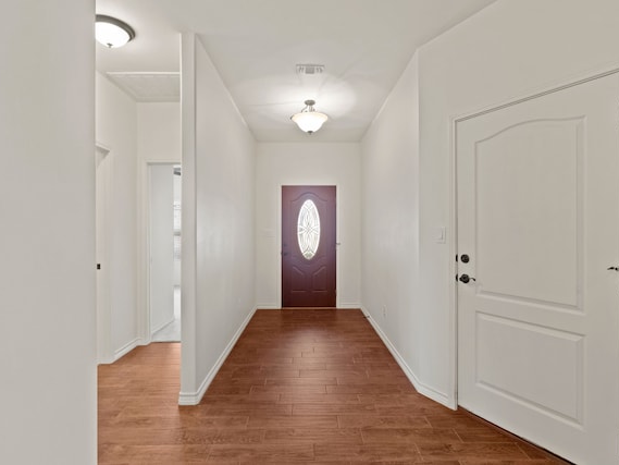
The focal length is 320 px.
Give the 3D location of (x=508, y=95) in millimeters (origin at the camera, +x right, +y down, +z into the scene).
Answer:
(1272, -876, 2059)

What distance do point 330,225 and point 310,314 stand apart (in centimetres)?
151

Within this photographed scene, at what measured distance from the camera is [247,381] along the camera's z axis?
9.14 feet

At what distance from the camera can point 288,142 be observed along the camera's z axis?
214 inches

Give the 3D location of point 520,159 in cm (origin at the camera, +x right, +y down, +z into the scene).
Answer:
(132, -46, 201)

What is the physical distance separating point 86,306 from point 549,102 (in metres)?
2.50

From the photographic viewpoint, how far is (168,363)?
10.5ft

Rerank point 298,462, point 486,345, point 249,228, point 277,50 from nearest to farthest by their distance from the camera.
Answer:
point 298,462 < point 486,345 < point 277,50 < point 249,228

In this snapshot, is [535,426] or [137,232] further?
[137,232]

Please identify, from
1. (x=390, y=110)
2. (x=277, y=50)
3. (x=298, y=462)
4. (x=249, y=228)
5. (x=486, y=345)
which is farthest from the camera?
(x=249, y=228)

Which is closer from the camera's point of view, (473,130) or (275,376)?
(473,130)

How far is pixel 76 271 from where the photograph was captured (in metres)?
1.03

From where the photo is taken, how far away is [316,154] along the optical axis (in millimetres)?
5488

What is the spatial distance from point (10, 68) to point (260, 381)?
2.63 metres

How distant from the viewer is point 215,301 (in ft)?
9.92

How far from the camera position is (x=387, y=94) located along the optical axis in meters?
3.59

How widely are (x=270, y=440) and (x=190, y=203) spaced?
172 cm

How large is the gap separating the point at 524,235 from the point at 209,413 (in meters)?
2.44

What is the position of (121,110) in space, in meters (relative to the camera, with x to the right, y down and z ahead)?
(-2.00, -1.30, 3.43)

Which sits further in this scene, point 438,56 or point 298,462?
point 438,56

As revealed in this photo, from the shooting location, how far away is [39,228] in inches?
34.5

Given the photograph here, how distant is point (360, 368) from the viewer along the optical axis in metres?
3.05

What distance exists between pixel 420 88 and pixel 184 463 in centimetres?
308
